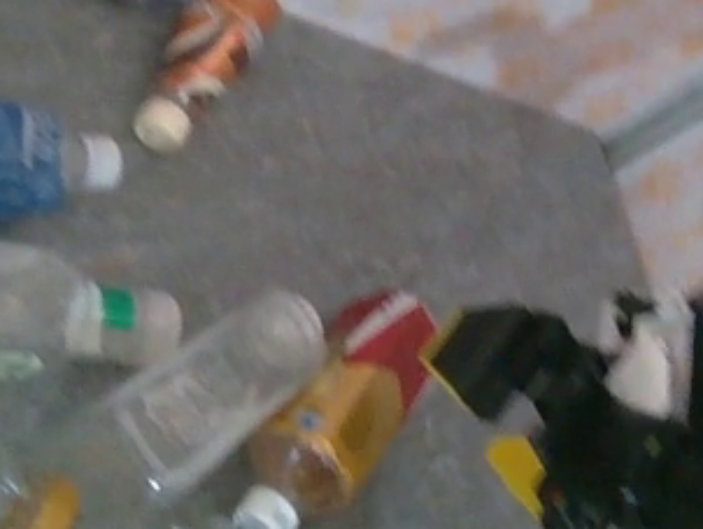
1. is the point at (143,192) closer than 200 mm to the camera
No.
2. What distance separates the point at (597,124) from the point at (438,269)?
About 371 mm.
3. Are the camera and the point at (510,106) separated by more than 2000 mm?
No.
4. Looking at this photo, what's the depth of the point at (438,269)?
About 734 mm.
5. Tell me the distance from the viewpoint to the point at (597,124).
About 1000 mm.
